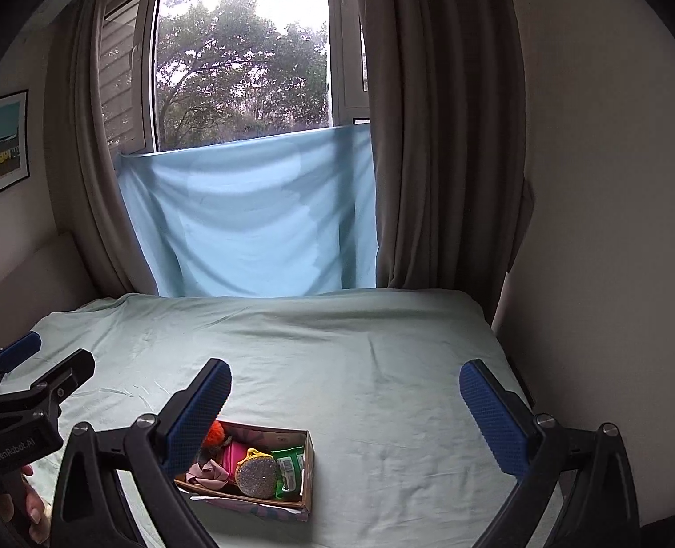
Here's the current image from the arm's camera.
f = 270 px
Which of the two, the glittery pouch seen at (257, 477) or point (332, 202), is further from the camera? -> point (332, 202)
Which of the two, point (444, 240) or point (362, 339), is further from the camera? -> point (444, 240)
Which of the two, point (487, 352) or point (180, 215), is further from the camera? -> point (180, 215)
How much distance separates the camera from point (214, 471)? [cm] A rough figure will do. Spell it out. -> thirty-nine centimetres
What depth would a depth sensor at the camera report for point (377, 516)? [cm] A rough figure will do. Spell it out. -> thirty-seven centimetres
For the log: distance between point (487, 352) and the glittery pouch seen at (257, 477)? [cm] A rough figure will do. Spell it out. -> sixty-nine centimetres
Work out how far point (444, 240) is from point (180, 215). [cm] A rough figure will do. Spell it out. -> one hundred fourteen centimetres
